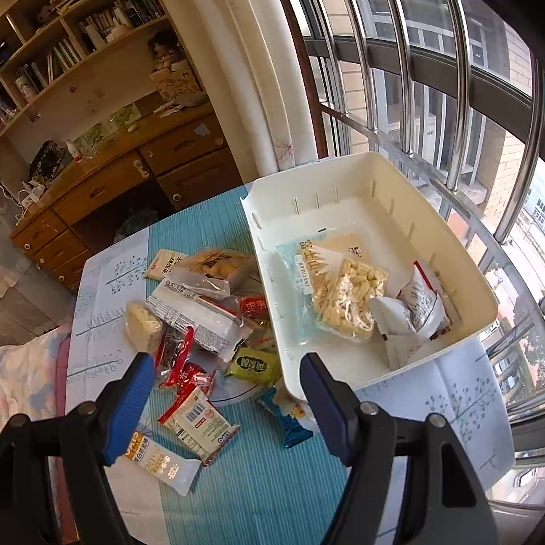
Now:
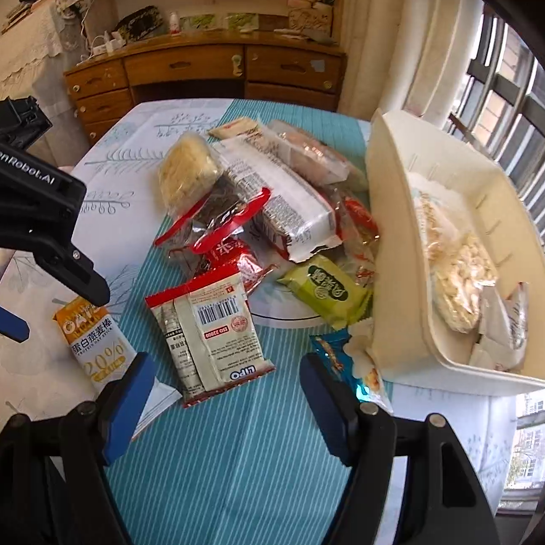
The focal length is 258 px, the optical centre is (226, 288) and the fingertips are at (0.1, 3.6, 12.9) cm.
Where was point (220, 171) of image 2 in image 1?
[160, 323]
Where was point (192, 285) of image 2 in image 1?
[177, 403]
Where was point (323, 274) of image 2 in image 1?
[247, 359]
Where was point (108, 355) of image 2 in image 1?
[154, 456]
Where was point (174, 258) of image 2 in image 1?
[163, 388]
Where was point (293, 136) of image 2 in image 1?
[193, 265]
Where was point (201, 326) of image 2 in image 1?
[191, 423]
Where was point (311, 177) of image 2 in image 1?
[214, 297]
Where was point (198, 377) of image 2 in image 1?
[203, 448]
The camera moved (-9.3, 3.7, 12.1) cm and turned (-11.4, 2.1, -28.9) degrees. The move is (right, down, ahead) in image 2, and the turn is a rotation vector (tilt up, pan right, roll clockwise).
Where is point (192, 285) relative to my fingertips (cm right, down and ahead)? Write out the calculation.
Match in image 1: (177, 403)
Lens distortion: too large to triangulate
Depth by eye ≈ 17.8 cm
Right of the camera = (x - centre x) · depth / focal length = (192 - 226) · 17.8 / 258 = -2.3 cm
Down from the camera = (y - centre y) · depth / focal length = (285 - 288) · 17.8 / 258 = -0.2 cm
Offset = (right, down, depth) - fingertips = (-2.3, -0.2, 17.8) - (0.1, 3.6, 12.9) = (-2.4, -3.8, 4.9) cm
Would closing now pinch that exact spot? no
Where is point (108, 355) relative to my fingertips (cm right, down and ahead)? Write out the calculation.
Match in image 1: (154, 456)
Lens distortion: too large to triangulate
Depth by eye ≈ 17.0 cm
Right of the camera ≈ -8.7 cm
Down from the camera ≈ 4.9 cm
Offset = (right, down, depth) - fingertips = (-8.7, 4.9, 17.0) - (0.1, 3.6, 12.9) = (-8.8, 1.3, 4.1) cm
Would closing now pinch that exact spot? no
